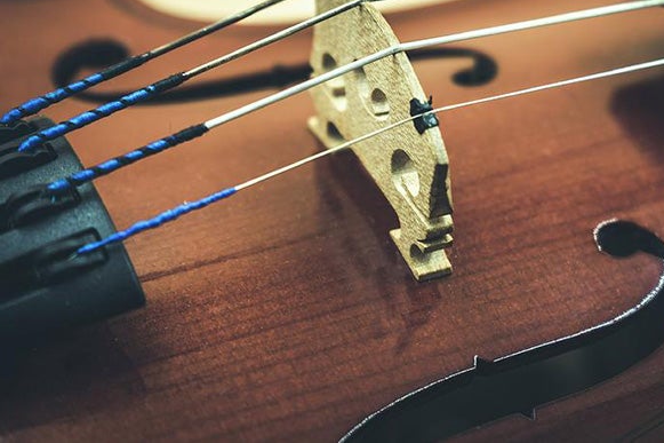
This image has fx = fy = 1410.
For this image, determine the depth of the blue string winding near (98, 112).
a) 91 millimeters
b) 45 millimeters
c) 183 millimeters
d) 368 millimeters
c) 183 millimeters
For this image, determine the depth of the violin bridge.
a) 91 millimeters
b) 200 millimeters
b) 200 millimeters
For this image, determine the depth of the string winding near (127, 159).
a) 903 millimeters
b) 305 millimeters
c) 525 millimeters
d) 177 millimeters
d) 177 millimeters
